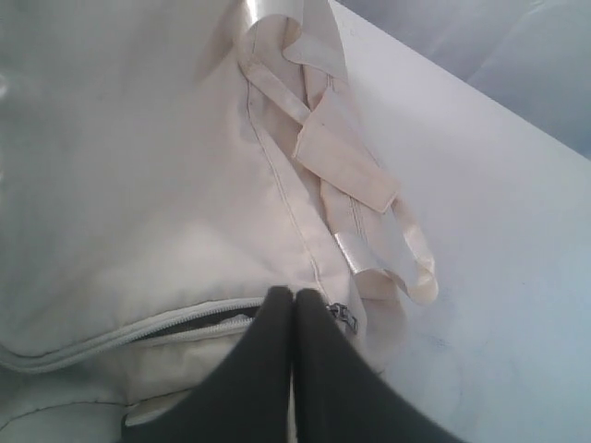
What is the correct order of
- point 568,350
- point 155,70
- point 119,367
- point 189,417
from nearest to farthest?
point 189,417
point 119,367
point 155,70
point 568,350

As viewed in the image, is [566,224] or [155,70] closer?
[155,70]

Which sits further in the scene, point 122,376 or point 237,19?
point 237,19

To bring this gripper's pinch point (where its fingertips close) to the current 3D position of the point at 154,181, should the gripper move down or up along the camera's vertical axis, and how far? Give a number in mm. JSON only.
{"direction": "up", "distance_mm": 48}

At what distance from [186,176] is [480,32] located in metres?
0.51

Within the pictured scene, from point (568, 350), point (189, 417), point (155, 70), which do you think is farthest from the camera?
point (568, 350)

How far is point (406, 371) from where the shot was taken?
45.2 cm

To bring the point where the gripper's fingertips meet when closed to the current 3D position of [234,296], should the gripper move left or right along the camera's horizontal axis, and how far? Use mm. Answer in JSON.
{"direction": "left", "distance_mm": 35}

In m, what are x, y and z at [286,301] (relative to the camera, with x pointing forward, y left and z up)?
(0.107, 0.002, -0.023)

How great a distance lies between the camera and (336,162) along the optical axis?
0.41 meters

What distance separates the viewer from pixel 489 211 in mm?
563

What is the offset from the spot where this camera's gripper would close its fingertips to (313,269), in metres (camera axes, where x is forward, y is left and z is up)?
(0.196, -0.014, -0.015)

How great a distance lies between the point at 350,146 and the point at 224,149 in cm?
12.0

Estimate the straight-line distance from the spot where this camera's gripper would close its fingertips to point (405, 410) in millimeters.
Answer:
55

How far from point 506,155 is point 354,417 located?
2.026 feet

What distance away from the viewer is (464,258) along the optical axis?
0.52 m

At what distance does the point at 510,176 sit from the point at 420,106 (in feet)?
0.48

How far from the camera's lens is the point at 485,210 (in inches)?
22.11

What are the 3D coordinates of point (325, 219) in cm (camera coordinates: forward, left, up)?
(40.4, -2.8, -1.4)

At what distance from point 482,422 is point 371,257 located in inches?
9.10

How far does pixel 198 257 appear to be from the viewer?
28.9 centimetres

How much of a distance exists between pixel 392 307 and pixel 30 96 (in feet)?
1.17

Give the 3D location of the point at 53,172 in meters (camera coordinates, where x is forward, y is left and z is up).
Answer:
(0.282, 0.148, 0.019)

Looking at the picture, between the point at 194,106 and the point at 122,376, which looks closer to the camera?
the point at 122,376

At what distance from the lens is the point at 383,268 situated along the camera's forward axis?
0.37 m

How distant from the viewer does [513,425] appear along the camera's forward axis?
0.46 m

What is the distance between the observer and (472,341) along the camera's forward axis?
48.5 centimetres
